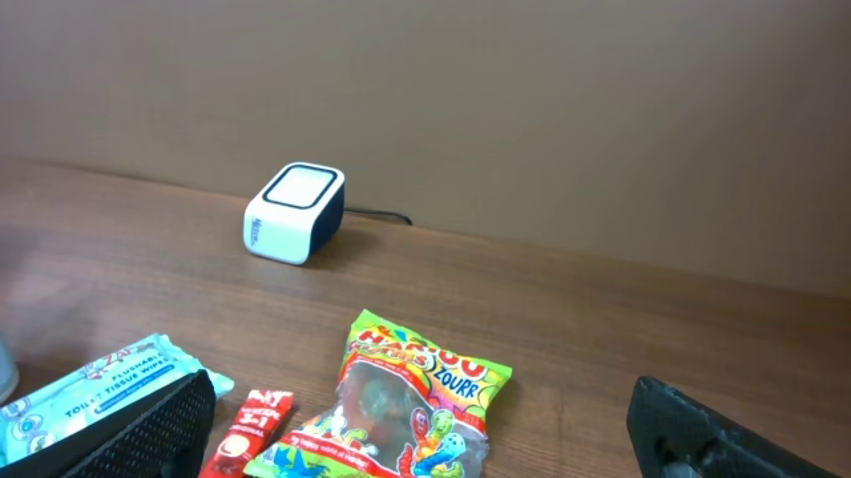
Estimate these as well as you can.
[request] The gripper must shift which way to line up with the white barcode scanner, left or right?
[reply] left
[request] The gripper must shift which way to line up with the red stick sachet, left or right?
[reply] left
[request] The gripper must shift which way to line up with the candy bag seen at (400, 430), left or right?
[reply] left
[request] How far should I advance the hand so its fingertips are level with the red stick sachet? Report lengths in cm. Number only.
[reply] 15.6
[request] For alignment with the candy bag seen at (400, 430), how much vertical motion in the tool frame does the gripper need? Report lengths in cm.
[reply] down by 15.5
